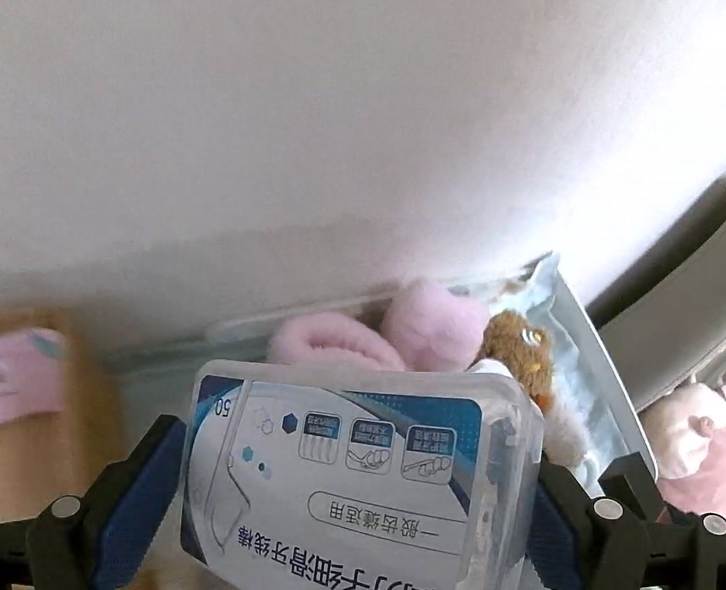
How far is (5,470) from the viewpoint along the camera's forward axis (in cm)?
16.0

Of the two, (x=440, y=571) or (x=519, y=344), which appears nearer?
(x=440, y=571)

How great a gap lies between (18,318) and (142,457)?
148 millimetres

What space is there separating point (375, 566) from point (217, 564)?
0.046 metres

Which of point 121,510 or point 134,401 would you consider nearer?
point 121,510

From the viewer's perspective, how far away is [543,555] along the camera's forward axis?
0.241 ft

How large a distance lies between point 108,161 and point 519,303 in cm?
32.8

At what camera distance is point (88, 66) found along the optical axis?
11.0cm

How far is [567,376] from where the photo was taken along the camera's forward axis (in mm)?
326

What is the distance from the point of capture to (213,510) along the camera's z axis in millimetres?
93

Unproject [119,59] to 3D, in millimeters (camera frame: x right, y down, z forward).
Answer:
(-83, -87, 114)

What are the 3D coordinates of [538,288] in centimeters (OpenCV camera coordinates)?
(16.2, -0.9, 36.7)

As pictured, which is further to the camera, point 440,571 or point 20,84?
point 20,84

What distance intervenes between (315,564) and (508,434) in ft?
0.160

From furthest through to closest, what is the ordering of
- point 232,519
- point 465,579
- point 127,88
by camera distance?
point 127,88 → point 232,519 → point 465,579

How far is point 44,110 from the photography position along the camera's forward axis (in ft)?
0.373

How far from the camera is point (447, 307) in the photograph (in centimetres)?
26.2

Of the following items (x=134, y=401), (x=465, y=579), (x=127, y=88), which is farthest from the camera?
(x=134, y=401)

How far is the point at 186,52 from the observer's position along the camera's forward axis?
125 mm

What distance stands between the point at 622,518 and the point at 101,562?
0.338ft

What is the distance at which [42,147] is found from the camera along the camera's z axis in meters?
0.125

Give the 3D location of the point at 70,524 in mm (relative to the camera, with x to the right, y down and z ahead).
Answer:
(-56, 43, 58)

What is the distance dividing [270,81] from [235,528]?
15.4 cm
